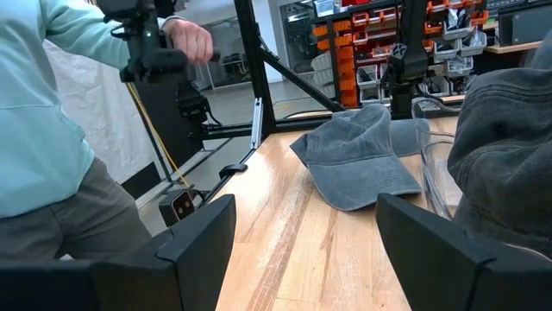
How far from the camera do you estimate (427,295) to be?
0.076 meters

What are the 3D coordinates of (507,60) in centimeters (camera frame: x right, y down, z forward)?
(170.4, -72.3, 205.2)

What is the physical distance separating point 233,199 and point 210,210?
14 millimetres

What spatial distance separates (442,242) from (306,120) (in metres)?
0.777

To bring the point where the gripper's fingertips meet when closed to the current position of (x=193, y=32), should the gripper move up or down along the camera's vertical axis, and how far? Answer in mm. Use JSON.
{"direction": "up", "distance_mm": 208}

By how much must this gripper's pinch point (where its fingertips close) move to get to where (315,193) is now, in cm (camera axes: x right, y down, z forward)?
(5.2, 4.2, 35.6)

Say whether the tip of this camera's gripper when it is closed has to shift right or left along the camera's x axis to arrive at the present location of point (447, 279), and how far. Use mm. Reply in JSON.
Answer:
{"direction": "right", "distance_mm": 31}

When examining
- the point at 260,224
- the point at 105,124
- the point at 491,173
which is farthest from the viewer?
the point at 105,124

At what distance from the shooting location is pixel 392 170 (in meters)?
0.405

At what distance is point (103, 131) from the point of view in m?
2.304

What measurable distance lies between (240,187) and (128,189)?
249.9cm

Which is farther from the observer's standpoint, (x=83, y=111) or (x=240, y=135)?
(x=83, y=111)

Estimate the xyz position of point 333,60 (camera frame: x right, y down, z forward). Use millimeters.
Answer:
(561, -986, 2823)

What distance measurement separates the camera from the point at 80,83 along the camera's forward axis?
83.41 inches

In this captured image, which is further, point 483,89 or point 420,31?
point 420,31

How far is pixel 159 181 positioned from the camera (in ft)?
9.944

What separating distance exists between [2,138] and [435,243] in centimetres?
57.7

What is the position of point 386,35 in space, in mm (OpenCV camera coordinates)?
(877, -978, 2234)

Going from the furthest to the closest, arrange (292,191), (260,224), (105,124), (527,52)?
(105,124) > (527,52) > (292,191) > (260,224)

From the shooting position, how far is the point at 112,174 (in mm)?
2410

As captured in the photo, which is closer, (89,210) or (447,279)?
(447,279)

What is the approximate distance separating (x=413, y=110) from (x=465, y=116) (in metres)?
0.481

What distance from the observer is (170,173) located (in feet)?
10.484

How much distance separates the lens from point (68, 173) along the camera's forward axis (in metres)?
0.507

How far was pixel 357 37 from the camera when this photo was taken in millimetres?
2356

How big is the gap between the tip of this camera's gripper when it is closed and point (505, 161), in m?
0.160

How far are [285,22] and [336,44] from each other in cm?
166.5
